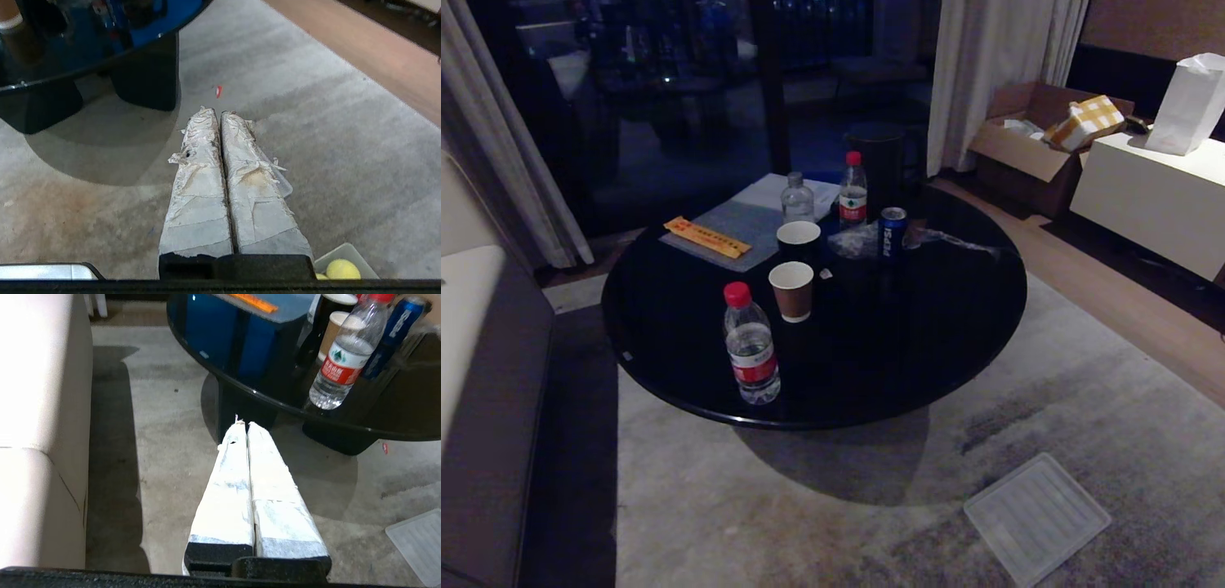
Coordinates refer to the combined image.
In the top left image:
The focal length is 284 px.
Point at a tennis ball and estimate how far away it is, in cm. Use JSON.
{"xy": [341, 269], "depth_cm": 60.0}
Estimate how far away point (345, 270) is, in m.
0.597
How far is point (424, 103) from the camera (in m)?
0.953
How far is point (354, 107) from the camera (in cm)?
96.2
